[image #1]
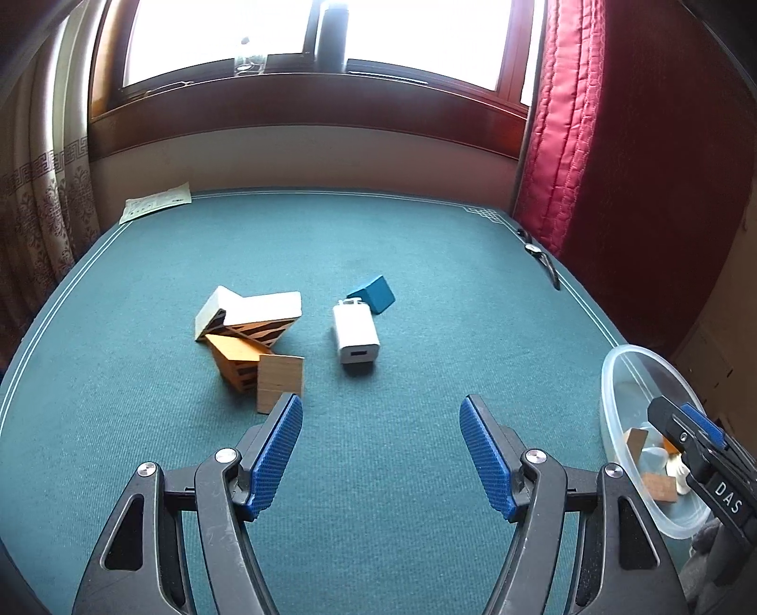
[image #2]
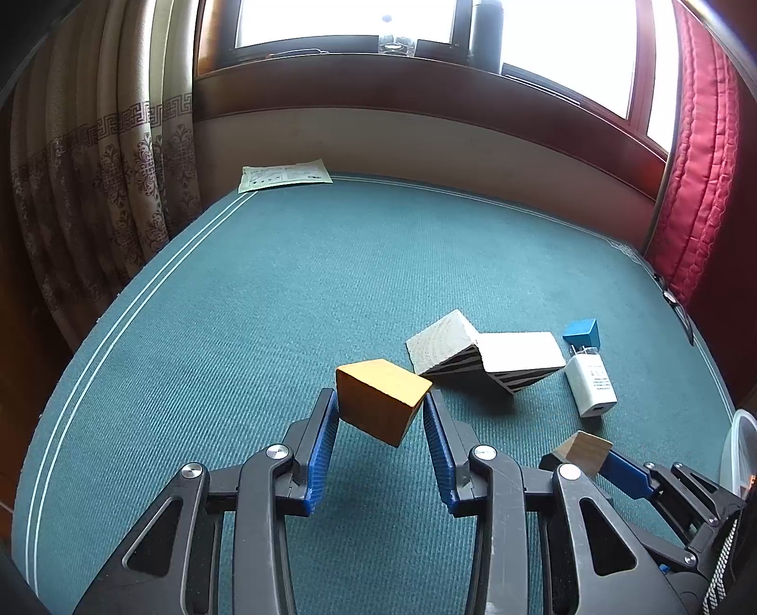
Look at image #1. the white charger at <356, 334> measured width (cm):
3.1
